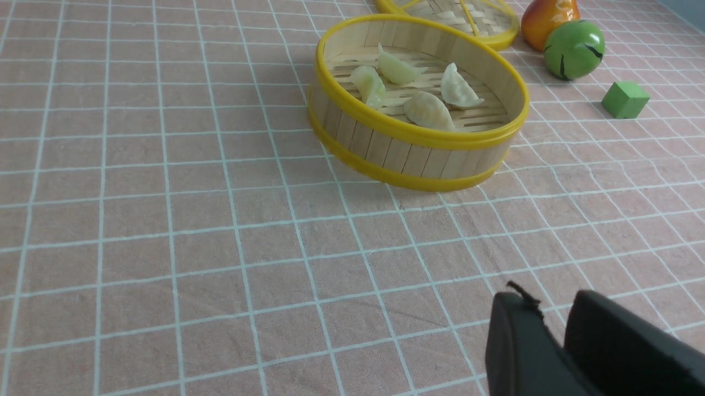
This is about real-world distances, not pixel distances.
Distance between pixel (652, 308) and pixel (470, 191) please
191 millimeters

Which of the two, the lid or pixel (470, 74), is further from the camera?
the lid

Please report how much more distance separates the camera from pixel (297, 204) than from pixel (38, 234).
77 millimeters

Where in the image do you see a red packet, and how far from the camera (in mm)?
red packet not visible

